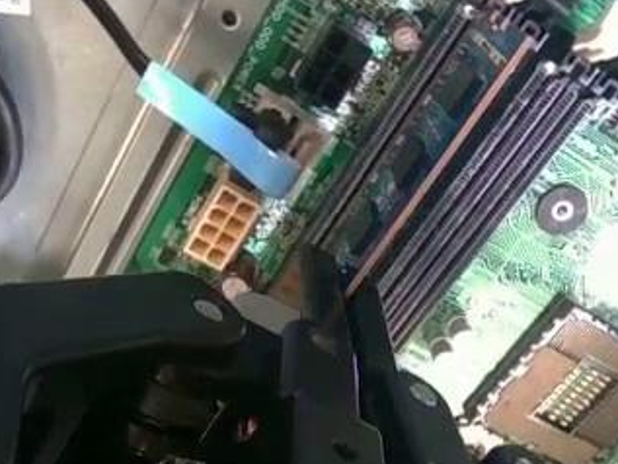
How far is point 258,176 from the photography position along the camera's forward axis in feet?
0.50

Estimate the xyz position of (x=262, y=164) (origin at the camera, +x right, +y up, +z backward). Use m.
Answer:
(-0.009, 0.013, -0.152)

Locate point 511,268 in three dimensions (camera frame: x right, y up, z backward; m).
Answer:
(0.049, -0.009, -0.186)

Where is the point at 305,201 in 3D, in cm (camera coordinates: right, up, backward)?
(-0.1, 0.6, -17.4)

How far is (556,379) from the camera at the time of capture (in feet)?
0.65

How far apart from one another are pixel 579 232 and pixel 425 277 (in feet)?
0.12

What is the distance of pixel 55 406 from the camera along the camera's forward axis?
8.9cm

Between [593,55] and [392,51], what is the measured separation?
3.9 cm

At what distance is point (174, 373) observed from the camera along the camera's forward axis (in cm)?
10.3

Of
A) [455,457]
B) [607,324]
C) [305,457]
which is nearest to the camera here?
[305,457]

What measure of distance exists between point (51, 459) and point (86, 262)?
0.348ft

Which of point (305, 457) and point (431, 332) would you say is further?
point (431, 332)

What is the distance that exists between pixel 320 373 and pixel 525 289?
9.4 centimetres

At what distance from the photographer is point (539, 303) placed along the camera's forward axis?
0.19 metres

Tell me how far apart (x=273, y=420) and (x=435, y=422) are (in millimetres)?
28

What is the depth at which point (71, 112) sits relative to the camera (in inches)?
7.19

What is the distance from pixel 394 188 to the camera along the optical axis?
172mm

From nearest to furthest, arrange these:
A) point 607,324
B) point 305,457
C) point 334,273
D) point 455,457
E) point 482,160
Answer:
point 305,457 < point 455,457 < point 334,273 < point 482,160 < point 607,324

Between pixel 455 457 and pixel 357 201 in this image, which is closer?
pixel 455 457

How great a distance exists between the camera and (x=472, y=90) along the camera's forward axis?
0.536 feet

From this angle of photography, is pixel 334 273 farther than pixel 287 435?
Yes

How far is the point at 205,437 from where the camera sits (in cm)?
10.8
